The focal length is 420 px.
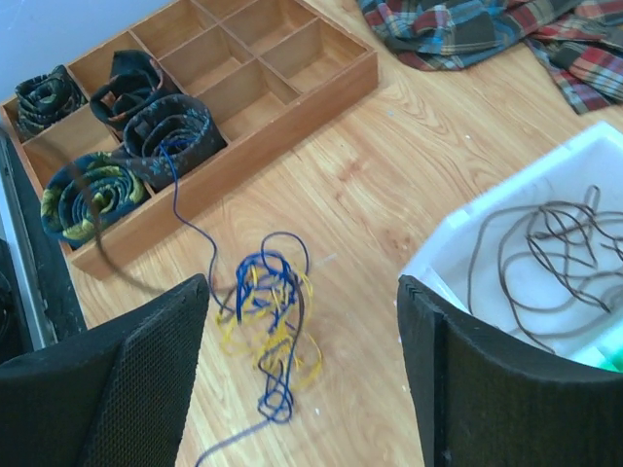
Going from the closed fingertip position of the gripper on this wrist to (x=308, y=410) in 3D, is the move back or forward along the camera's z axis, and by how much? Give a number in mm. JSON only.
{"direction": "forward", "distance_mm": 164}

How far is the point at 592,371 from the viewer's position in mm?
65

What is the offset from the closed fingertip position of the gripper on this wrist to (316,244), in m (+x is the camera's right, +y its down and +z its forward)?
(0.008, -0.009, 0.228)

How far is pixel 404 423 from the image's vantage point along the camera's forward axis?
297 millimetres

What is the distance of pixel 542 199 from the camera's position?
312 millimetres

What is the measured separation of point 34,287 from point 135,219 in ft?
0.489

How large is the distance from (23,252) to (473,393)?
0.490 meters

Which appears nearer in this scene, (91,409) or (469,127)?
(91,409)

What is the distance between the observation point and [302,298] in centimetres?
35.5

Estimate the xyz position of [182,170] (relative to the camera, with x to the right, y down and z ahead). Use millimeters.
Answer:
(-113, -55, 369)

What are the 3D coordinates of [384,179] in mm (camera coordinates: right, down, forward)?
(70, -51, 397)

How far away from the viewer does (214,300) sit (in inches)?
14.55

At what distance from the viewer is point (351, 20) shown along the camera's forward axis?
0.512m

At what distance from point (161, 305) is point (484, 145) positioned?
0.366 meters

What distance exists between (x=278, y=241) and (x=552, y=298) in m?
0.229

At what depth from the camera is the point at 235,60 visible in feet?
1.658

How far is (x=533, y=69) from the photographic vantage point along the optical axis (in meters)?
0.428

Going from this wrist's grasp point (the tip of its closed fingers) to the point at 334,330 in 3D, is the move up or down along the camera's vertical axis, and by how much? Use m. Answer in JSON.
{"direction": "down", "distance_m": 0.059}

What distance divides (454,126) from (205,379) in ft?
1.073

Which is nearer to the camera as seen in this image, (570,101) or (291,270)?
(291,270)

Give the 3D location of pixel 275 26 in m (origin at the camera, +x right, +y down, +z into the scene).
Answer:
(-0.044, -0.257, 0.516)

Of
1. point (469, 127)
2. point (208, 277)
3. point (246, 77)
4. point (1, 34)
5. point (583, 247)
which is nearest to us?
point (583, 247)

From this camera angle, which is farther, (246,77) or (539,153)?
(246,77)

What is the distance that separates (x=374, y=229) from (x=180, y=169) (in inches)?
7.01

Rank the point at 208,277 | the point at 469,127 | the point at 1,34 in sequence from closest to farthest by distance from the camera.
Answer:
the point at 208,277 → the point at 469,127 → the point at 1,34

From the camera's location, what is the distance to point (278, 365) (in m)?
0.332

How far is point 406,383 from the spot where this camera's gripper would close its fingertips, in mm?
199
